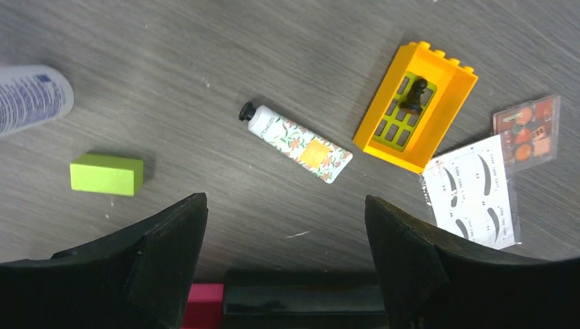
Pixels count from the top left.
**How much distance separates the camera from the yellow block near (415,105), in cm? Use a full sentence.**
The range from the camera to the yellow block near (415,105) is 26.6 cm.

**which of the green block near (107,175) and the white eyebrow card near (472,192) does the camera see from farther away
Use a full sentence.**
Of the green block near (107,175) and the white eyebrow card near (472,192), the camera is farther from the white eyebrow card.

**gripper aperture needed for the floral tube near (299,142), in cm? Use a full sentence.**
From the image, the width of the floral tube near (299,142) is estimated at 3.1 cm.

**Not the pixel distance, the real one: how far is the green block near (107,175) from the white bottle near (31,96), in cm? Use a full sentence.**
The direct distance between the green block near (107,175) and the white bottle near (31,96) works out to 7.6 cm.

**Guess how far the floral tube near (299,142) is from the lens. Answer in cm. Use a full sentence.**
Relative to the camera, the floral tube near (299,142) sits at a depth of 26.9 cm.

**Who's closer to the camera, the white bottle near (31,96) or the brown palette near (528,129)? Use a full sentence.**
The nearer to the camera, of the white bottle near (31,96) and the brown palette near (528,129), is the white bottle.

